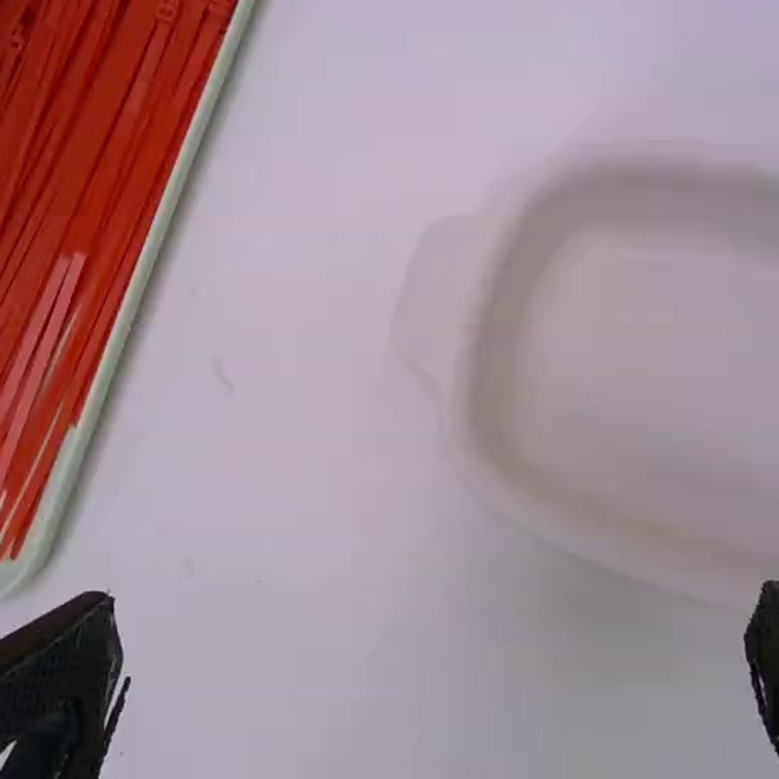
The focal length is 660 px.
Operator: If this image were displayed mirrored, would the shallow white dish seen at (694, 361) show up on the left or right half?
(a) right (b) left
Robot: b
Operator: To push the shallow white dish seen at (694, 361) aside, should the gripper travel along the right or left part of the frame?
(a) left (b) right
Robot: b
